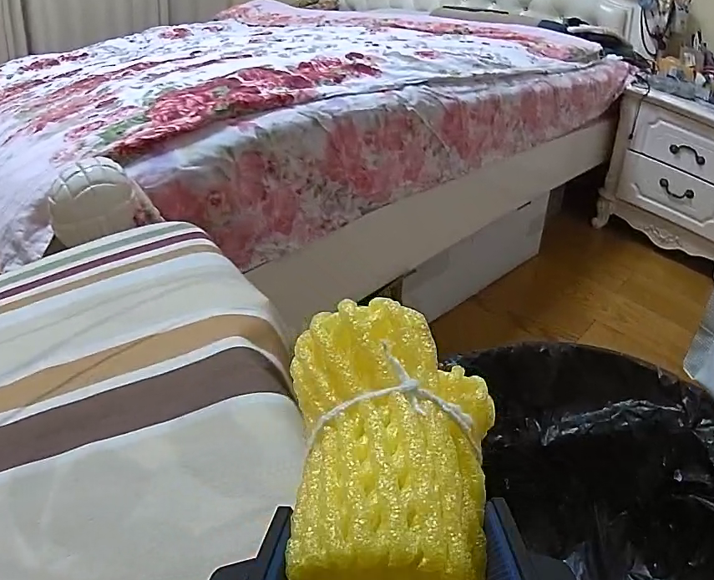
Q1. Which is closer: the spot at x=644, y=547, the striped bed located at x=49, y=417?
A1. the striped bed located at x=49, y=417

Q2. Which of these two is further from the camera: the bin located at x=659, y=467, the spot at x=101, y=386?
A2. the bin located at x=659, y=467

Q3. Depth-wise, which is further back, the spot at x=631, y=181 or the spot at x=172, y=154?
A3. the spot at x=631, y=181

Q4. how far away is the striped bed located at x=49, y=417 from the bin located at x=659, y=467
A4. approximately 367 millimetres

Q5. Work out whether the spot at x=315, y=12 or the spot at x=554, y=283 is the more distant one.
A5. the spot at x=315, y=12

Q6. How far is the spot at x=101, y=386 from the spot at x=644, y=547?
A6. approximately 365 millimetres

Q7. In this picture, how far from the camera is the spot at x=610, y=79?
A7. approximately 1351 millimetres

